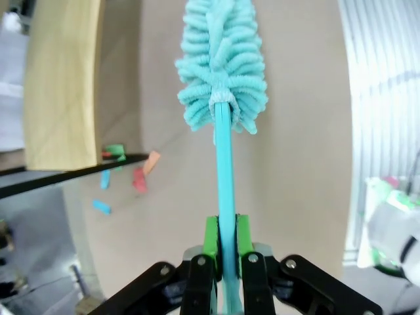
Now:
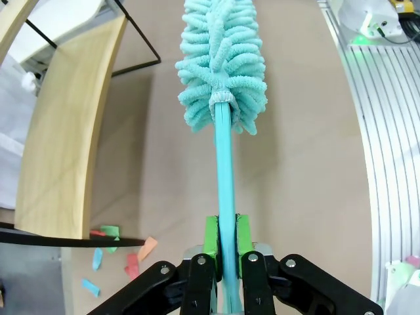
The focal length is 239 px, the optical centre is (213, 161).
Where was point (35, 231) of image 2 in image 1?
[49, 166]
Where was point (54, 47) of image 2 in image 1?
out of view
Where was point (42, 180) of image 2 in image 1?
[49, 117]
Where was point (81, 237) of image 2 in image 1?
[95, 162]
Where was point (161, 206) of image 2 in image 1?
[161, 121]
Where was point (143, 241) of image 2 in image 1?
[147, 155]
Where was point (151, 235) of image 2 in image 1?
[154, 149]
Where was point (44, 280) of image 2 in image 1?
[48, 209]
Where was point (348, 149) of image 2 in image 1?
[335, 71]
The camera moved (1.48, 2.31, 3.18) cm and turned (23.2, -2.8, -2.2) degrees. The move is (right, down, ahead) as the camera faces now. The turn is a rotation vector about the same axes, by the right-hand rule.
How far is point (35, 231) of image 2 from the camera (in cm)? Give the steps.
Same point in image 1: (49, 166)
Lens distortion: too large to triangulate
Estimated depth ≈ 28.7 cm
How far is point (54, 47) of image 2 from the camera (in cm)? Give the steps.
Same point in image 1: out of view, so can't triangulate
Estimated depth ≈ 40.8 cm
